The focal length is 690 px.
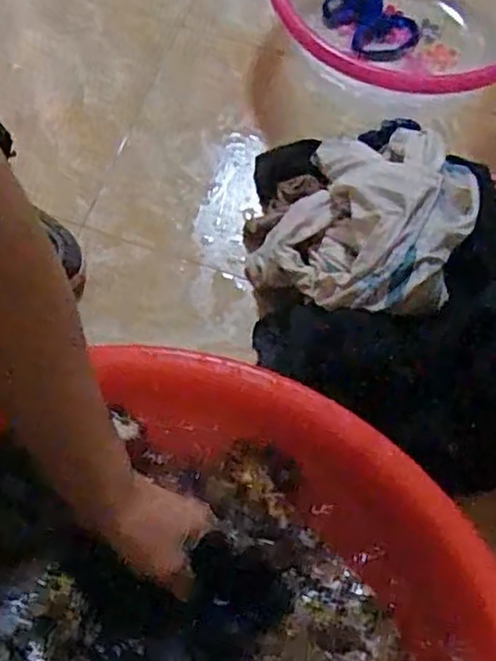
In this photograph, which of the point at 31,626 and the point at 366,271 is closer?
the point at 31,626

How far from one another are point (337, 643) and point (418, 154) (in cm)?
41.8

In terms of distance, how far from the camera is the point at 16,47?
0.82m

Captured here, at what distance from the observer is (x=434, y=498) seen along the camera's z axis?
46.3 cm

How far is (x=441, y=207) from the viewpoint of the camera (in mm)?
599

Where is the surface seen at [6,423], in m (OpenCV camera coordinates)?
(-0.171, 0.066, 0.474)

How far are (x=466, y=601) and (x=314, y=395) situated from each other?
168 mm

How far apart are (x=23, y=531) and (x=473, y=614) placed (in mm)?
309

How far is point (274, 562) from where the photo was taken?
0.48 meters

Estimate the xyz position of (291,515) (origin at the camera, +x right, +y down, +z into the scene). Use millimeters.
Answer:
(30, 132, 485)

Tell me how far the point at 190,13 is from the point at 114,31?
100 millimetres

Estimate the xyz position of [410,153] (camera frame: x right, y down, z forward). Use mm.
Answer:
(145, -158, 635)

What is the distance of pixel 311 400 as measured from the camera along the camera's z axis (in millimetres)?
481

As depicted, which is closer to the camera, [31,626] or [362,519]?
[31,626]

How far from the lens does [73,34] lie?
0.87m

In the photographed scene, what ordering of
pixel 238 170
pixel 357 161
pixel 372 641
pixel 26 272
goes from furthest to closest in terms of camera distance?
1. pixel 238 170
2. pixel 357 161
3. pixel 372 641
4. pixel 26 272

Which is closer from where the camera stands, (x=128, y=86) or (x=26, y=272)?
(x=26, y=272)

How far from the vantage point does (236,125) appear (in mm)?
806

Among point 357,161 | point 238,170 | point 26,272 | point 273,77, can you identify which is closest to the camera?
point 26,272

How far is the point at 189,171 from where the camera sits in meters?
0.77

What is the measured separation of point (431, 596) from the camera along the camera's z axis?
1.504ft

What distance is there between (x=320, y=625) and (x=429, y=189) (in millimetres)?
361

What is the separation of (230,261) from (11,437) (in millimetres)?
324
